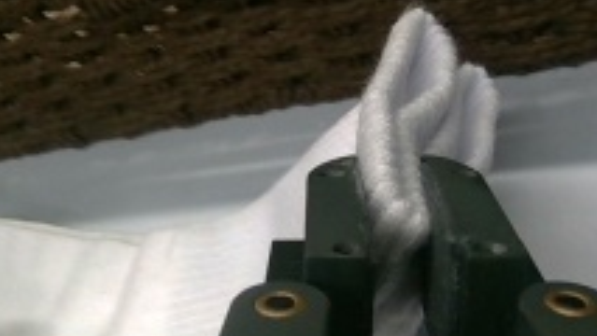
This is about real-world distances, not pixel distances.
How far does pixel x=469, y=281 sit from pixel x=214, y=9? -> 14.5 cm
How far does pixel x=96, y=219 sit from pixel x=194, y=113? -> 5.3 cm
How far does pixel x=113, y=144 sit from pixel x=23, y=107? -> 3.8 cm
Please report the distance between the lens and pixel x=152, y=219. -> 21.3 cm
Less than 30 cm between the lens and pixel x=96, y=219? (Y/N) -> Y
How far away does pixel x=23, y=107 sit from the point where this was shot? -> 25.1 cm
